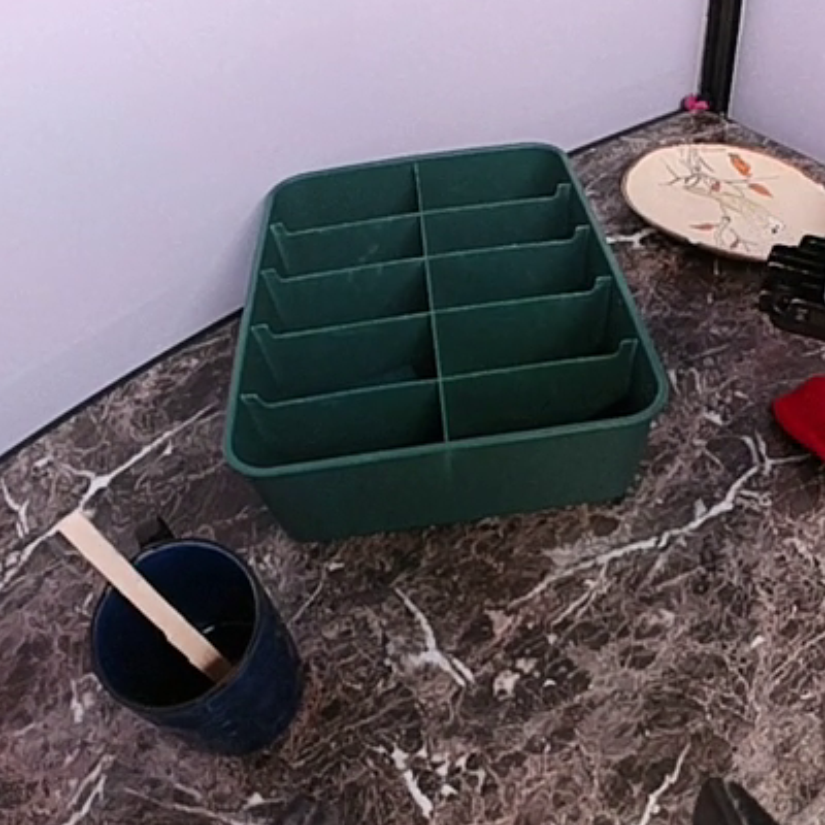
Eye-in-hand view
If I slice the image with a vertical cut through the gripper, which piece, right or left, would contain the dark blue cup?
left
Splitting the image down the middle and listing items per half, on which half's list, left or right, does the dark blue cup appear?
left
